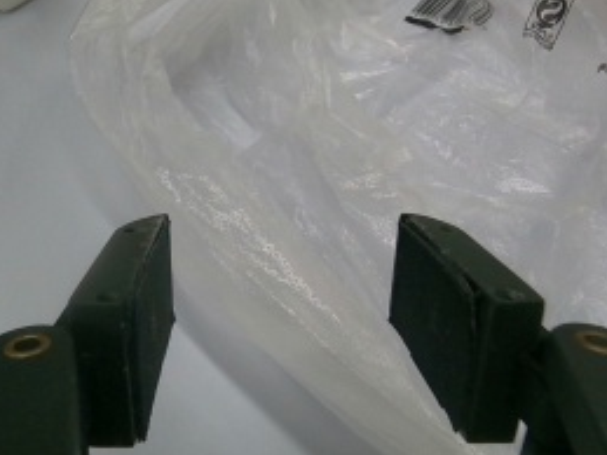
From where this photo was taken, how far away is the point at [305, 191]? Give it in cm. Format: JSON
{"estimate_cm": 19.7}
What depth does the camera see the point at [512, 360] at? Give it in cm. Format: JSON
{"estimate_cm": 7.7}
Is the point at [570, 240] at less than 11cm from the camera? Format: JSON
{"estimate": false}
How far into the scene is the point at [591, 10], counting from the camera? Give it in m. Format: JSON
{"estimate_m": 0.213}
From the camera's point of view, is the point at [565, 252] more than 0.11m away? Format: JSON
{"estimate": true}
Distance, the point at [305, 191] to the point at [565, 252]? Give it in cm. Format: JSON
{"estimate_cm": 9.0}
